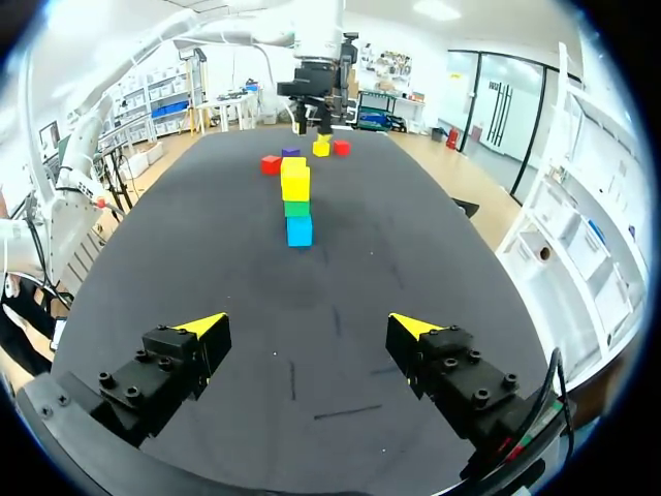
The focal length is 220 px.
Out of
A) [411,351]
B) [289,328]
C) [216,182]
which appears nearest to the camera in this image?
[411,351]

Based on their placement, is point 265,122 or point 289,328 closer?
point 289,328

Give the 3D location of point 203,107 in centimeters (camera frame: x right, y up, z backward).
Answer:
(-120.3, 141.4, -178.7)

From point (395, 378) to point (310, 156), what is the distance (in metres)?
0.480

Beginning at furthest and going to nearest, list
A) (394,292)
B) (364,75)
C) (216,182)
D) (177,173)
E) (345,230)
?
(364,75)
(177,173)
(216,182)
(345,230)
(394,292)

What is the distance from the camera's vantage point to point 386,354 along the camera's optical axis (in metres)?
0.176

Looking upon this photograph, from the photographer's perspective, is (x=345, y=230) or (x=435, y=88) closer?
(x=345, y=230)

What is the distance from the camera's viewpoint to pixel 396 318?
0.306ft

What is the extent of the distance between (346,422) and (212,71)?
481.4 cm

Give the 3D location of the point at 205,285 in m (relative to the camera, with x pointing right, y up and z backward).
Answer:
(-0.127, -0.051, -0.221)

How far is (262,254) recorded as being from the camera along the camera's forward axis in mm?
263

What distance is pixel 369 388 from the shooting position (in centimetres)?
15.3

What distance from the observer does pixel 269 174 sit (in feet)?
1.384

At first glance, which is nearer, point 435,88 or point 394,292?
point 394,292

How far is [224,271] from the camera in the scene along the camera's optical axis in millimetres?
239

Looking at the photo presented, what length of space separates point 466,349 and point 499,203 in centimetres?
311.8

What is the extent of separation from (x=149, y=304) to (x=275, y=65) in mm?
4335

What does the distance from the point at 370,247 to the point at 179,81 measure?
4908mm

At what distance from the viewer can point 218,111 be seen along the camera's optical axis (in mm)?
3290

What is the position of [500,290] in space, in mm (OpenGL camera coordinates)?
(265, -73, -226)

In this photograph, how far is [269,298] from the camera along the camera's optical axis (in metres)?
0.218

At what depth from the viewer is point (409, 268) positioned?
0.256 metres

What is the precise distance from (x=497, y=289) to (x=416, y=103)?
4.904 metres
